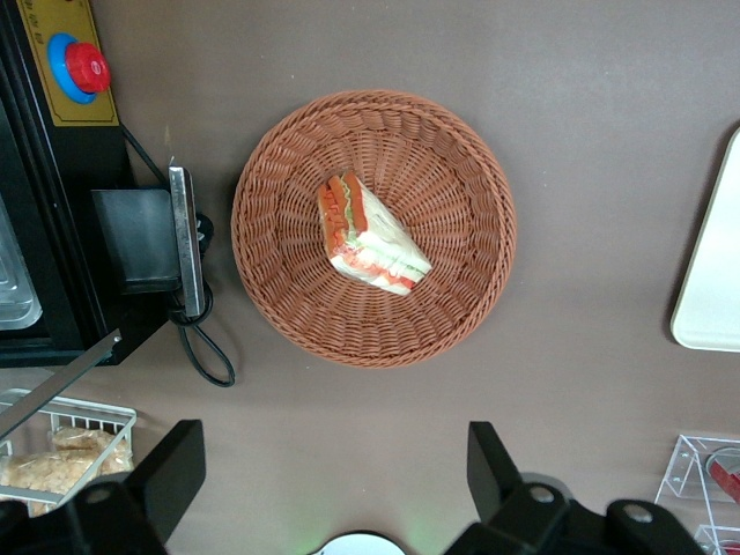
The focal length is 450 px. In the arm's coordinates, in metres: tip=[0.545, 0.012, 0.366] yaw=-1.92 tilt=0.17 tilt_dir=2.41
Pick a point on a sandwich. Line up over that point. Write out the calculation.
Sandwich: at (367, 238)
Going straight down, the gripper lands at: (374, 255)
Error right in the picture ≈ -0.006 m
Error up in the picture ≈ 0.017 m
Picture right, in the arm's axes = (cos(yaw), sin(yaw)) = (cos(-1.92), sin(-1.92)) = (-0.342, -0.940)
Picture up, in the arm's axes = (-sin(yaw), cos(yaw)) = (0.940, -0.342)
Move = error right · picture right + error up · picture up = -0.006 · (-0.342, -0.940) + 0.017 · (0.940, -0.342) = (0.018, 0.000) m
Goal = tip + move = (0.545, 0.012) + (0.018, 0.000) = (0.563, 0.012) m
Length of the move = √(0.018² + 0.000²) = 0.018 m
Already lined up (within 0.02 m)? 0.018 < 0.02, so yes
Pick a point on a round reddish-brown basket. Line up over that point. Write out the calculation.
Round reddish-brown basket: at (461, 301)
Going straight down, the gripper lands at: (374, 255)
Error right in the picture ≈ 0.092 m
Error up in the picture ≈ -0.077 m
Picture right, in the arm's axes = (cos(yaw), sin(yaw)) = (cos(-1.92), sin(-1.92)) = (-0.342, -0.940)
Picture up, in the arm's axes = (-sin(yaw), cos(yaw)) = (0.940, -0.342)
Move = error right · picture right + error up · picture up = 0.092 · (-0.342, -0.940) + (-0.077) · (0.940, -0.342) = (-0.104, -0.060) m
Goal = tip + move = (0.545, 0.012) + (-0.104, -0.060) = (0.441, -0.048) m
Length of the move = √((-0.104)² + (-0.060)²) = 0.120 m
Already lined up (within 0.02 m)? 0.120 ≥ 0.02, so no
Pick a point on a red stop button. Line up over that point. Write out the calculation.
Red stop button: at (79, 66)
Going straight down, the gripper lands at: (374, 255)
Error right in the picture ≈ -0.257 m
Error up in the picture ≈ 0.161 m
Picture right, in the arm's axes = (cos(yaw), sin(yaw)) = (cos(-1.92), sin(-1.92)) = (-0.342, -0.940)
Picture up, in the arm's axes = (-sin(yaw), cos(yaw)) = (0.940, -0.342)
Move = error right · picture right + error up · picture up = -0.257 · (-0.342, -0.940) + 0.161 · (0.940, -0.342) = (0.239, 0.187) m
Goal = tip + move = (0.545, 0.012) + (0.239, 0.187) = (0.784, 0.199) m
Length of the move = √(0.239² + 0.187²) = 0.303 m
Already lined up (within 0.02 m)? 0.303 ≥ 0.02, so no
